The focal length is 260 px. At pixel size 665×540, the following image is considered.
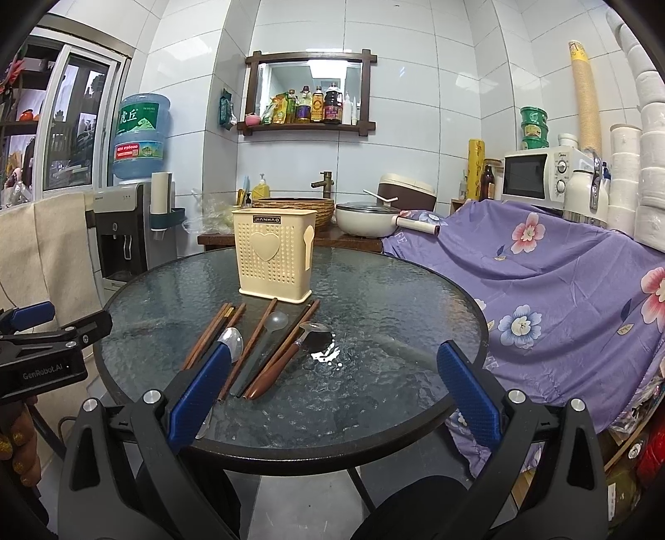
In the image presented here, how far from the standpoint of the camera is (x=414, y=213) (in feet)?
3.521

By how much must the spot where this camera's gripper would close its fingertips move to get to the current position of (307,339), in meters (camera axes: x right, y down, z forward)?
(-0.032, 0.056, 0.190)

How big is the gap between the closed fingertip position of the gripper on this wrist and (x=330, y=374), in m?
0.164

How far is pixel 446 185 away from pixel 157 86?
67.97 inches

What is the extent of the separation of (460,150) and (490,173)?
1.173 feet

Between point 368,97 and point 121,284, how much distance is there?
156.4 cm

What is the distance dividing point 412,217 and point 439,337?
77.3 centimetres

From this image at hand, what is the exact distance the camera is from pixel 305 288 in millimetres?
457

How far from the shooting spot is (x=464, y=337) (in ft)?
1.120

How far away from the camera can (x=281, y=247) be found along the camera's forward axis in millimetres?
415

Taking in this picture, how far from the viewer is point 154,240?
2.902ft

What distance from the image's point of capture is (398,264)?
710 mm

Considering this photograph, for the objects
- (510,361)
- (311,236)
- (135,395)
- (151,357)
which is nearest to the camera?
(135,395)

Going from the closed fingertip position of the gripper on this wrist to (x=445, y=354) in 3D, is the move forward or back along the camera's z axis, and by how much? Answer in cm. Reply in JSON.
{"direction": "back", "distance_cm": 2.8}

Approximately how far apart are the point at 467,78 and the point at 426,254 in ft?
4.238

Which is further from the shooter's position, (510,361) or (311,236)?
(510,361)

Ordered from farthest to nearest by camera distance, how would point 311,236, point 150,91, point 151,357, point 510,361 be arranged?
1. point 150,91
2. point 510,361
3. point 311,236
4. point 151,357

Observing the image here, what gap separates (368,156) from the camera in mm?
1329

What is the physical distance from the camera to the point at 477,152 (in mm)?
1117

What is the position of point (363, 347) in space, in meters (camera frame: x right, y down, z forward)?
(0.041, 0.105, 0.324)

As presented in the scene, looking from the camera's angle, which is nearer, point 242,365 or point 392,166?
point 242,365

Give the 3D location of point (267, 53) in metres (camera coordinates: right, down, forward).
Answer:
(-0.396, -1.314, 1.119)

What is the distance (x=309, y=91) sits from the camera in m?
1.166

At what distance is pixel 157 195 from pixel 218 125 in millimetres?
496

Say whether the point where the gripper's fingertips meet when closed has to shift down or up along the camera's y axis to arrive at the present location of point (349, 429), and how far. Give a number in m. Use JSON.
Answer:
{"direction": "down", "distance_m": 0.108}

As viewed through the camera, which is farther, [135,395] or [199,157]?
[199,157]

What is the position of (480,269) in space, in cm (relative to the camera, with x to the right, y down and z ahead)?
(50.3, 0.7, 76.6)
